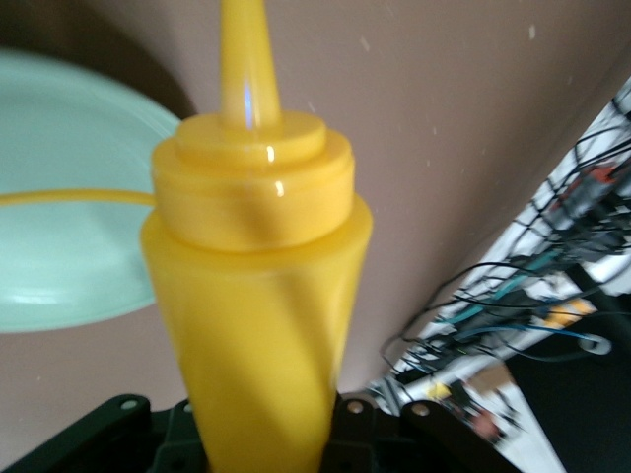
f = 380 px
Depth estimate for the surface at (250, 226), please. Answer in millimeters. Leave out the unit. 61
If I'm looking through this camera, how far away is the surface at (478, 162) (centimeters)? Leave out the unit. 36
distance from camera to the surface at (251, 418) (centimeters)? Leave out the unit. 8
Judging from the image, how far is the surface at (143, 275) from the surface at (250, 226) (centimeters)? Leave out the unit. 25
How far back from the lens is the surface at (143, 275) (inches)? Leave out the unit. 11
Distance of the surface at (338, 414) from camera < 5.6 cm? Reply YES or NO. NO.
